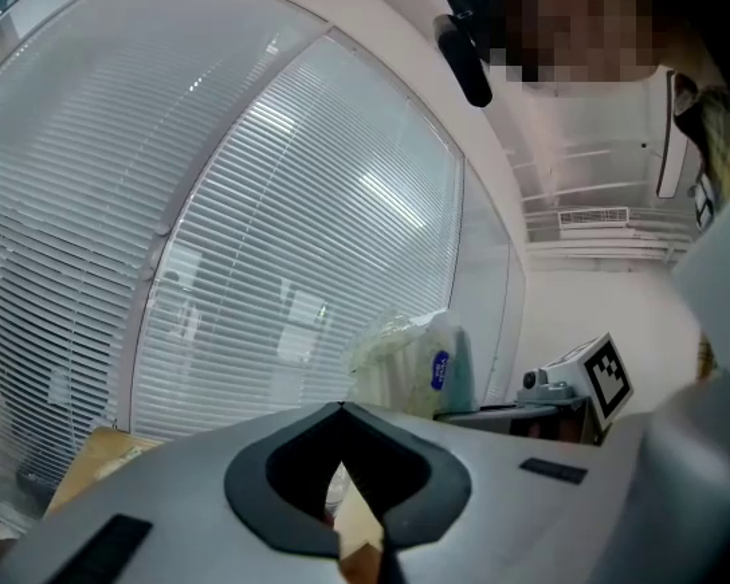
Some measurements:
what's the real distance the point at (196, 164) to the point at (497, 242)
185.8 cm.
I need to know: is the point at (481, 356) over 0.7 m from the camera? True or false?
True.
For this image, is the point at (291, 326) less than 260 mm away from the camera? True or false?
False.
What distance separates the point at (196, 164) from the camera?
32.8 cm.
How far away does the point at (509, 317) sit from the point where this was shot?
177.4 cm.
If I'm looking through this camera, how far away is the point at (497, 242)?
150.0 cm.
